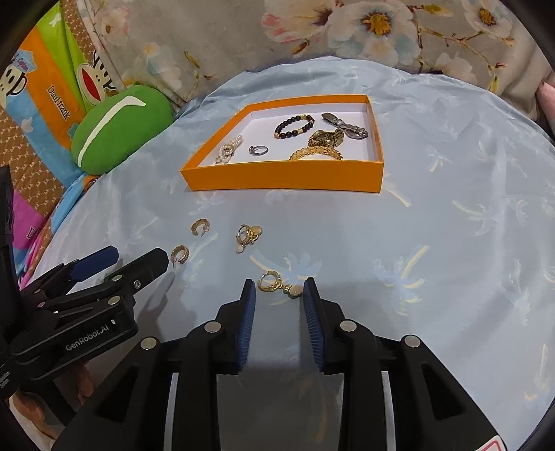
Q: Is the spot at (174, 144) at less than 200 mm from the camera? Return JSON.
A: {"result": false}
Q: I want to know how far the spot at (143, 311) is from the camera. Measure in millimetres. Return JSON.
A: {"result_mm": 144}
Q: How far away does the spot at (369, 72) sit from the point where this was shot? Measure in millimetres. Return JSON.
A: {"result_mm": 310}
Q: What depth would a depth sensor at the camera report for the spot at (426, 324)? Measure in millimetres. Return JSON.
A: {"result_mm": 95}
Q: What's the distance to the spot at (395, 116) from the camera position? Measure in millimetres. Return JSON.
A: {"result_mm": 256}
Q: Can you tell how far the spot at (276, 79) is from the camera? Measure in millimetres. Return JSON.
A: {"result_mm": 384}
